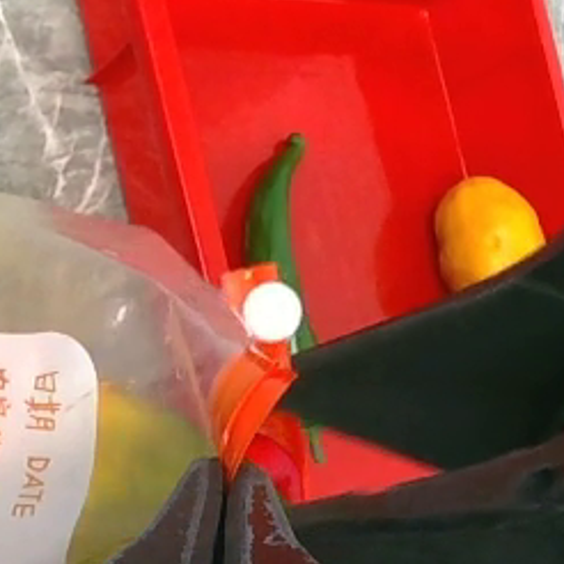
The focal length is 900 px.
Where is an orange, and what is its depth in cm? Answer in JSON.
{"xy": [489, 228], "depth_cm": 51.8}
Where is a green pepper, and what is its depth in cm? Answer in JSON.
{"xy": [269, 221], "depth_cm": 45.2}
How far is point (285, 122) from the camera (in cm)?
49.5
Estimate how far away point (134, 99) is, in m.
0.402
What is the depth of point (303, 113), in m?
0.505
